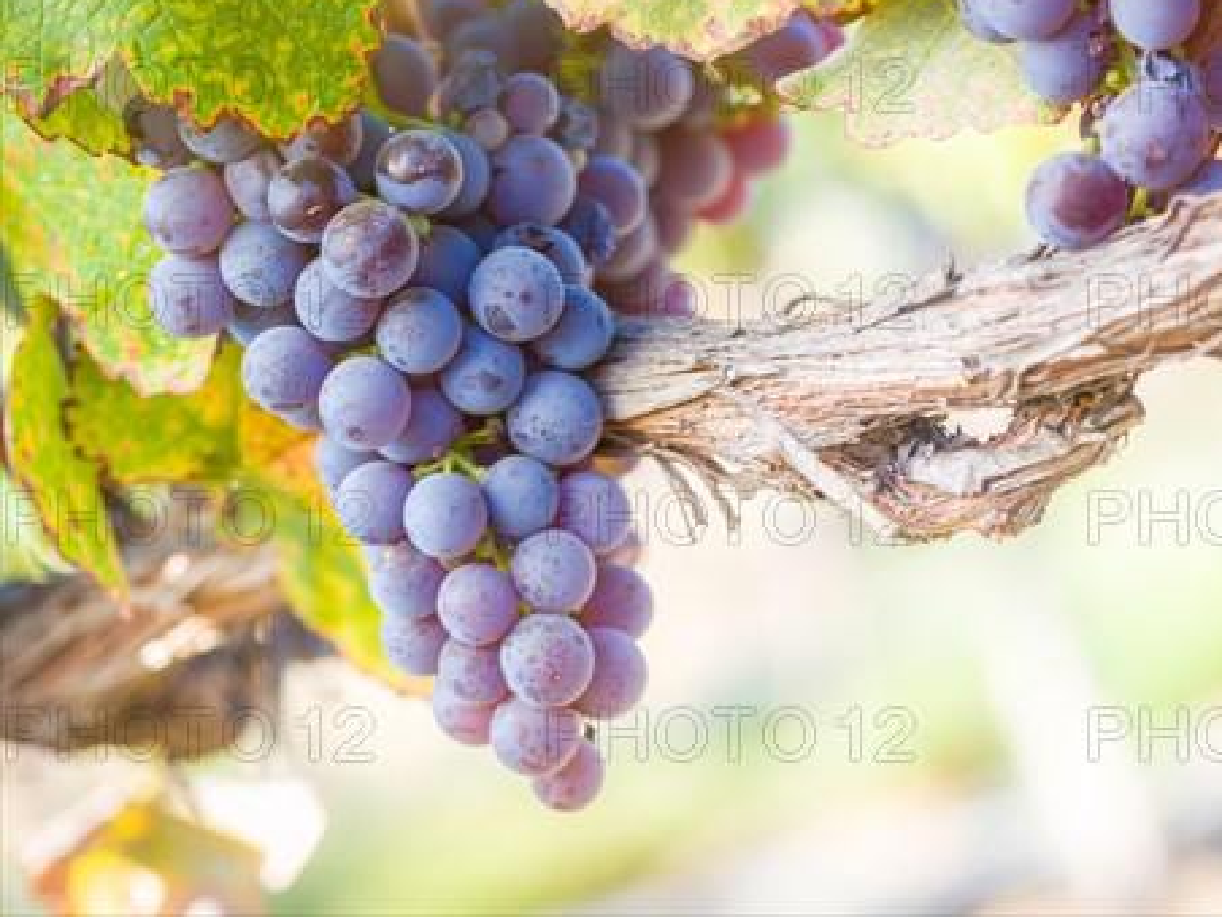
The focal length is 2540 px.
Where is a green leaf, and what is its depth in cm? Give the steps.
Pixel: (917, 74)
Endpoints: (782, 82), (1063, 112)
Size in pixels = sqrt((1063 - 782)^2 + (112 - 82)^2) = 283 px
True size ≈ 4.7 cm
Depth = focal length * true size / size in pixels = 2540 * 4.7 / 283 = 42.2 cm
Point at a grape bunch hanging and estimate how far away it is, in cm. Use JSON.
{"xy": [474, 334], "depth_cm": 43.3}
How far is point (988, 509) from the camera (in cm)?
40.5
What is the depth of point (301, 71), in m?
0.413
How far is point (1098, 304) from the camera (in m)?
0.371
